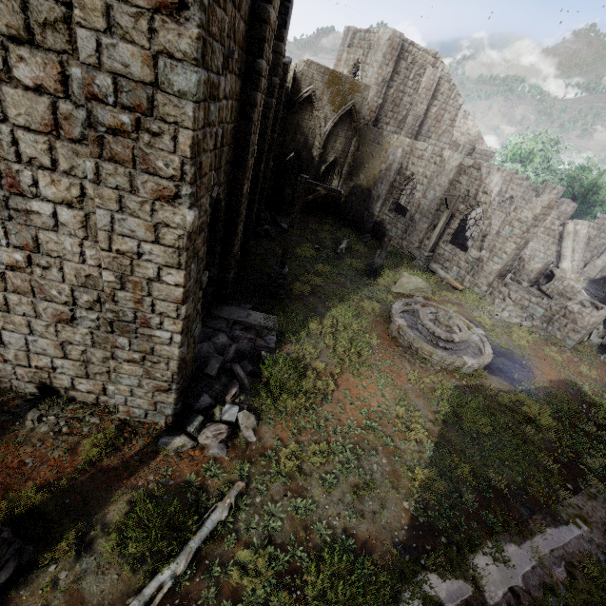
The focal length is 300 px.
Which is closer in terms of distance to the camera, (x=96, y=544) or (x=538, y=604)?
(x=96, y=544)

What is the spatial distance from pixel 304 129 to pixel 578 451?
2302cm

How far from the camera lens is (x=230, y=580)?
4970 millimetres

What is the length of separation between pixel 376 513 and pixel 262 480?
247cm

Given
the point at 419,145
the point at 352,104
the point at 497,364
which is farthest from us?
the point at 352,104

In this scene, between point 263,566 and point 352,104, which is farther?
point 352,104

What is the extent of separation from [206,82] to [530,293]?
22347 mm

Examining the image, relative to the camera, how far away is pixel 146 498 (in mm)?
5116

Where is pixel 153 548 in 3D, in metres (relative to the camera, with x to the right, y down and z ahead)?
(-2.47, 4.07, 5.04)

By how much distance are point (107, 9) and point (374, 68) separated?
25437mm

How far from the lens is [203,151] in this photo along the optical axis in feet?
14.3

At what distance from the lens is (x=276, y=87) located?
11.1 m

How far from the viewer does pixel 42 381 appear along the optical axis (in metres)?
6.63

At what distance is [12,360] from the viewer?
6.30 m

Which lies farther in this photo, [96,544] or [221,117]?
[221,117]

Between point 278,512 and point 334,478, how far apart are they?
144cm

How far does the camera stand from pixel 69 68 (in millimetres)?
3692

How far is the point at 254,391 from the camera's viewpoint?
797cm

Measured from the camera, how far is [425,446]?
7.96m

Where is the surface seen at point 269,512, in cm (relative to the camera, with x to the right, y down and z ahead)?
(-64, 404, 587)

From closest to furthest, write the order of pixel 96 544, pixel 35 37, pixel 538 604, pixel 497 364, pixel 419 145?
1. pixel 35 37
2. pixel 96 544
3. pixel 538 604
4. pixel 497 364
5. pixel 419 145

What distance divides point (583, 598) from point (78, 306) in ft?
36.0

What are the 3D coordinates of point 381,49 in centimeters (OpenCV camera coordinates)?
(573, -1830, 2206)
